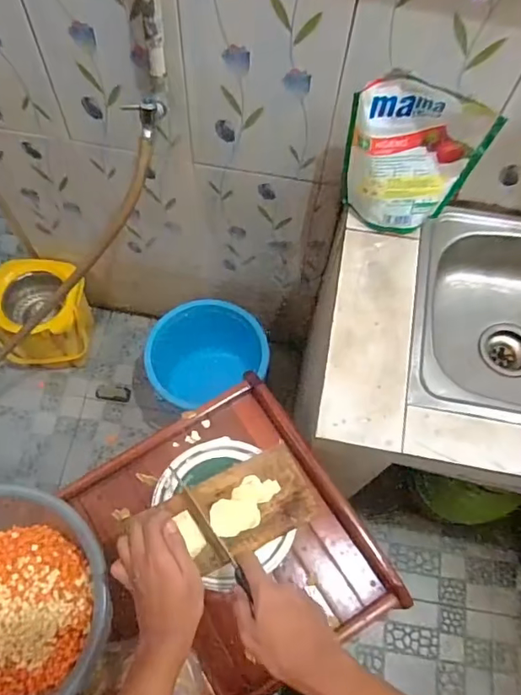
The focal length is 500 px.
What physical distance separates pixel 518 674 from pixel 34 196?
5.431 ft

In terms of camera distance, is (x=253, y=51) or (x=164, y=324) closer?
(x=253, y=51)

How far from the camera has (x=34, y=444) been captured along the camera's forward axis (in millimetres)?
1408

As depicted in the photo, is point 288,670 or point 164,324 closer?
point 288,670

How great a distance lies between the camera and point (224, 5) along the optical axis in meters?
0.76

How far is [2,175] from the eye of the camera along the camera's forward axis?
115.3 cm

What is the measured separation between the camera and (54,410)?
1451 millimetres

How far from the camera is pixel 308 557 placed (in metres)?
0.75

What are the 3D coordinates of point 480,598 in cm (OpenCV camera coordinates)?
(57.6, 65.9, 129.2)

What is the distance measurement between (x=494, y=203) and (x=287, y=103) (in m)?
0.40

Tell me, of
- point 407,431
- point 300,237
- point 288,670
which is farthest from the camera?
point 300,237

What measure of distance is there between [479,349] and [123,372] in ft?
3.34

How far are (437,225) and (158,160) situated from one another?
0.53 meters

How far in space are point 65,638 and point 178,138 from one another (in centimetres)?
84.5

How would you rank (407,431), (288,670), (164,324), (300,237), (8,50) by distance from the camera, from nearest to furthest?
(288,670) → (407,431) → (8,50) → (300,237) → (164,324)

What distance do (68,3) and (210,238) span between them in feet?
1.66

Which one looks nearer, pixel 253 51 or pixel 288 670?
pixel 288 670

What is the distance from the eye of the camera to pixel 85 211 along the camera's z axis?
3.859ft

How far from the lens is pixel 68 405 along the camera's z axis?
1.46 m

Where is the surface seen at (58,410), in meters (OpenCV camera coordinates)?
(-0.600, 0.188, 1.452)

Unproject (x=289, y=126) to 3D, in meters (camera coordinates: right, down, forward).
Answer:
(0.046, -0.365, 0.900)

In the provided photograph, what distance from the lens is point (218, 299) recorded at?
129.9cm

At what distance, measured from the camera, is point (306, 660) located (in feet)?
1.36
